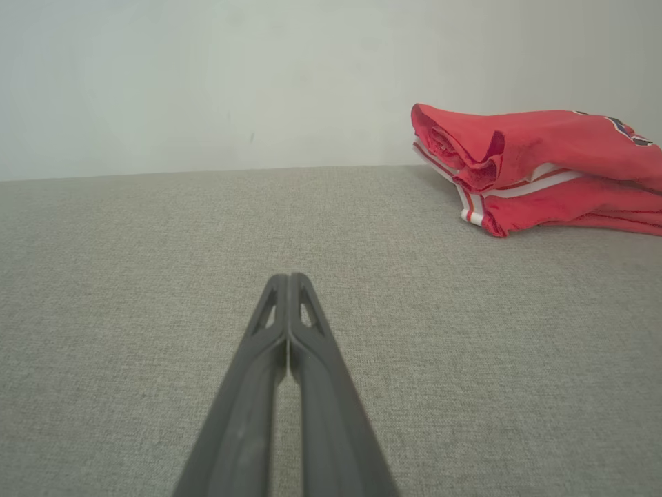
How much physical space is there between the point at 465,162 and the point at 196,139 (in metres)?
0.45

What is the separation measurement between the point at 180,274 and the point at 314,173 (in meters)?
0.22

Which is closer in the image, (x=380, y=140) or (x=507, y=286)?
(x=507, y=286)

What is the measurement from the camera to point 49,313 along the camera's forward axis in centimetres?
19.1

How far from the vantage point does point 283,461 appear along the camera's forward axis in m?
0.14

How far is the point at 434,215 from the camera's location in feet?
1.00

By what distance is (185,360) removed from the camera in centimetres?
17.1

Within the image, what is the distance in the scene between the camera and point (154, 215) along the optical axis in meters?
0.30

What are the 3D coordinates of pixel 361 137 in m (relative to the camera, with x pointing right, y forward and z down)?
(0.047, 0.581, -0.183)

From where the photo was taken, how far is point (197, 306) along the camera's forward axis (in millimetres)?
203

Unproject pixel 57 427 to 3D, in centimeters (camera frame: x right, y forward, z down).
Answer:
(-12.9, 13.9, 8.4)

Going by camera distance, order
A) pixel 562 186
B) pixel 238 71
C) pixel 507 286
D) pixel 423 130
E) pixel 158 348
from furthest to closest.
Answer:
pixel 238 71 > pixel 423 130 > pixel 562 186 > pixel 507 286 > pixel 158 348

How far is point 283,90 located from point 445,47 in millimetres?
244

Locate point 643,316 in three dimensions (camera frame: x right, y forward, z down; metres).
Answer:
(0.187, 0.212, 0.041)

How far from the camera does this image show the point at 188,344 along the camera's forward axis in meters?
0.18

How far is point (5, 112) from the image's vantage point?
52.9 cm

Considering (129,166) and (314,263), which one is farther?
(129,166)

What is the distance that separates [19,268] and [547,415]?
344 millimetres

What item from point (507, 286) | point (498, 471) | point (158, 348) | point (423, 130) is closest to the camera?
point (498, 471)

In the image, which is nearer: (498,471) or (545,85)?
(498,471)

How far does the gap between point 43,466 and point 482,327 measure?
0.753 feet

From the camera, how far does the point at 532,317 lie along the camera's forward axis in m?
0.21

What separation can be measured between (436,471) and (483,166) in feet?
0.73
